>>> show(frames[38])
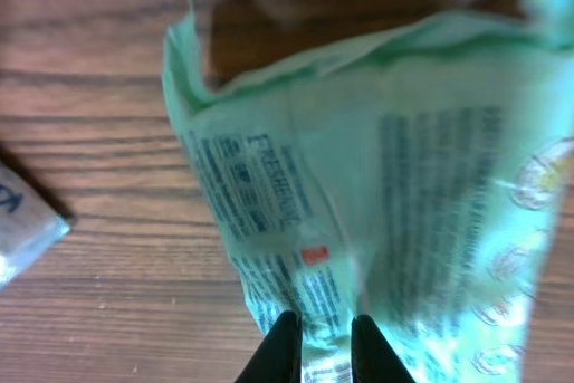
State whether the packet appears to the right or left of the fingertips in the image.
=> right
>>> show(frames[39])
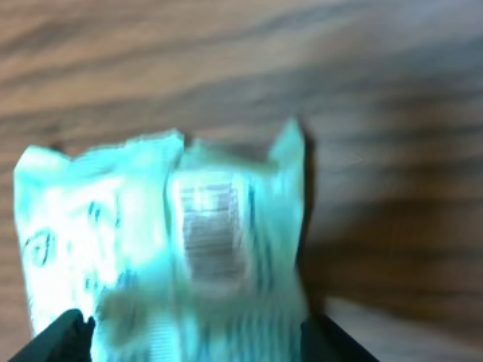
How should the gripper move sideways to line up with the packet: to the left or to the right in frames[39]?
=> left
